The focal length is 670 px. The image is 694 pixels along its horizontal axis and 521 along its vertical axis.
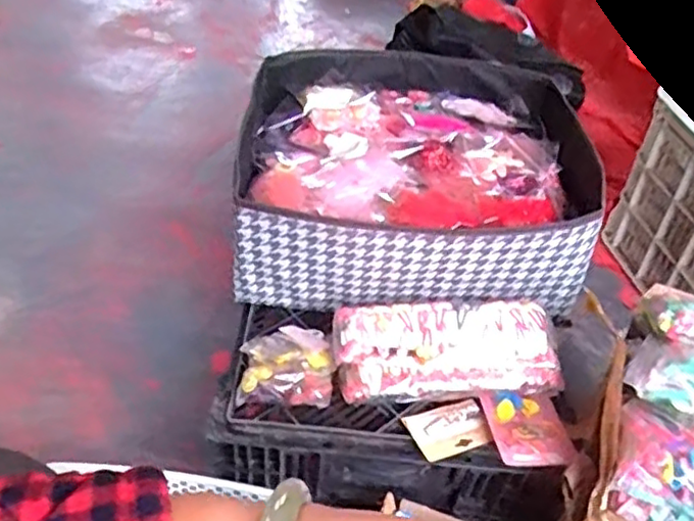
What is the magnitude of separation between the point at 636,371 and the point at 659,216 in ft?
1.83

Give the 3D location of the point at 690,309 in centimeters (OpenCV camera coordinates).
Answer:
(33.4, 4.7, 65.2)

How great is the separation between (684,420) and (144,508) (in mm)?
505

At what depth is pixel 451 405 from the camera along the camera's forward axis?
726mm

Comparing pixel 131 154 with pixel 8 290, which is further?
pixel 131 154

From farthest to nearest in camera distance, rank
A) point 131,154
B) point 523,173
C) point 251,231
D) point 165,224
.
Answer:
point 131,154
point 165,224
point 523,173
point 251,231

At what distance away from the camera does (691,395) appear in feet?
1.95

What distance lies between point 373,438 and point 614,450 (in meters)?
0.23

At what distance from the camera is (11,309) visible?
3.460 feet

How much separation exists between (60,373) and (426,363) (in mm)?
563

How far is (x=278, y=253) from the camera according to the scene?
725 millimetres

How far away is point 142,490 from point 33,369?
791 mm

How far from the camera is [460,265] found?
713mm

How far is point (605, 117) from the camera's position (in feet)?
5.20

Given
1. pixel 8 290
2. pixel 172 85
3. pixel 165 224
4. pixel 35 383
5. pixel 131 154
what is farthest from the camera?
pixel 172 85

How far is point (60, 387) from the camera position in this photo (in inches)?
37.73

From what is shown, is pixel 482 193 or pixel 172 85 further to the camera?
pixel 172 85

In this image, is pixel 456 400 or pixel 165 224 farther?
pixel 165 224

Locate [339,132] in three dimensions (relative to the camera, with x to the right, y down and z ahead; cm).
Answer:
(-0.9, -15.2, 79.5)

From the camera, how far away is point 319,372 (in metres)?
0.72

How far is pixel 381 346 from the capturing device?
2.266 ft

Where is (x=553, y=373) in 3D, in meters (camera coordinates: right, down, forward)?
(0.217, 0.118, 0.705)

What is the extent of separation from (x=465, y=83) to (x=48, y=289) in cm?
72.6
